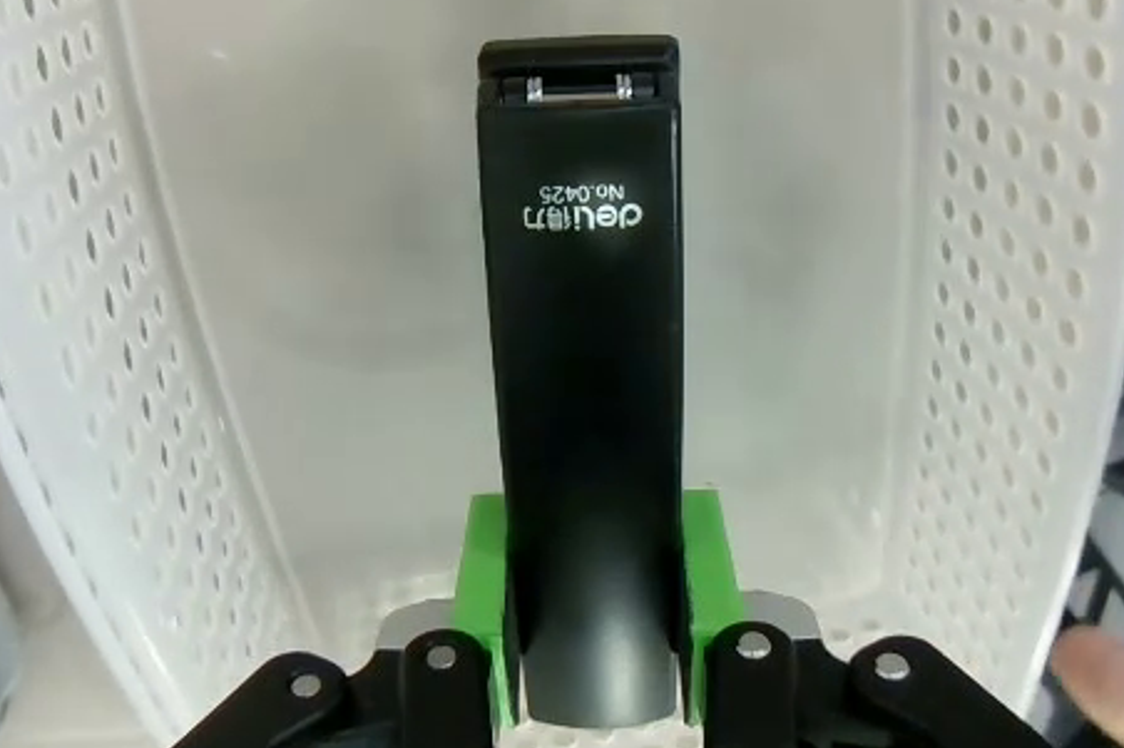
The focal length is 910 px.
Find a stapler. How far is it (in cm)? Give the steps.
Pixel: (588, 426)
Edges: (496, 384), (683, 380)
Size in pixels = sqrt((683 - 496)^2 + (384 - 380)^2) = 187 px
True size ≈ 2.8 cm
Distance = focal length * true size / size in pixels = 910 * 2.8 / 187 = 13.6 cm
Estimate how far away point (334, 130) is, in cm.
18.9
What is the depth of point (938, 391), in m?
0.24
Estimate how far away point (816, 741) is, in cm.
10.6
